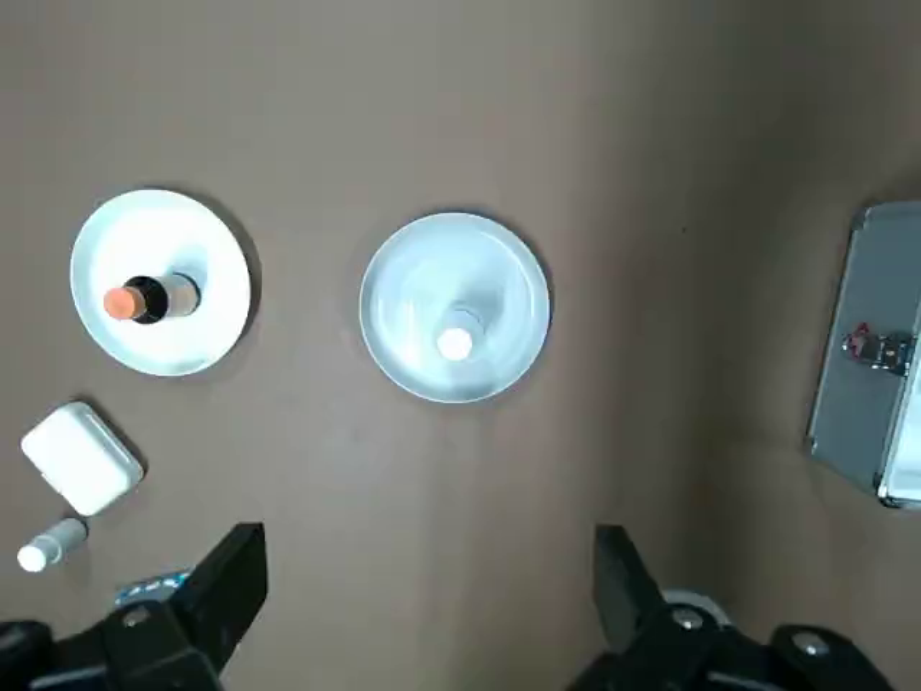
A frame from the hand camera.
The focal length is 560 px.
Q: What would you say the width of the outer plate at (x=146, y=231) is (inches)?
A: around 7.2 inches
